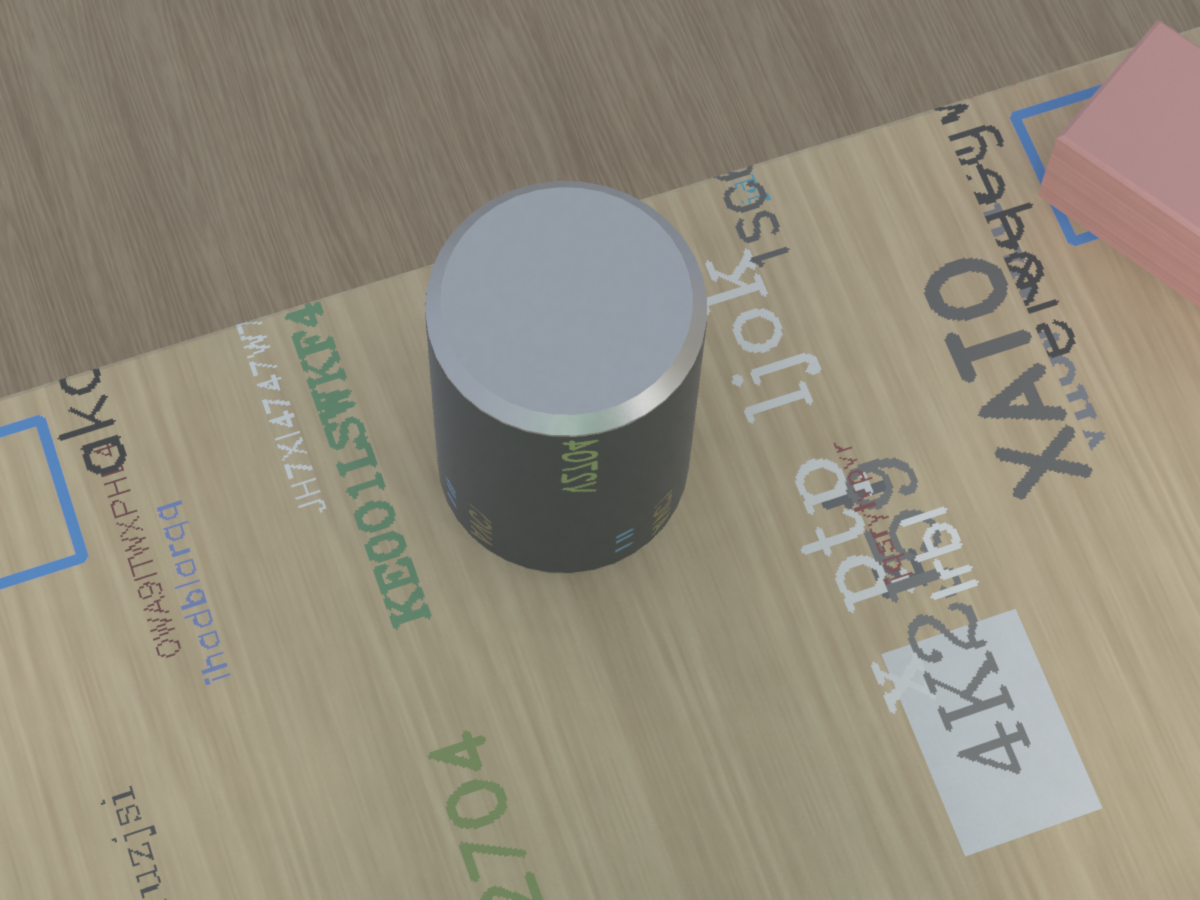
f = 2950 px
The distance from the camera to the can at pixel 564,373 is 76.3 cm.
Of the pair pixel 634,385 and pixel 101,353, the one farther out is pixel 101,353.
Pixel 466,259 has a depth from the camera of 77.5 cm.
The distance between the lens and pixel 409,629 is 85.1 cm.
Measured from the camera, pixel 790,287 is 89.6 cm away.
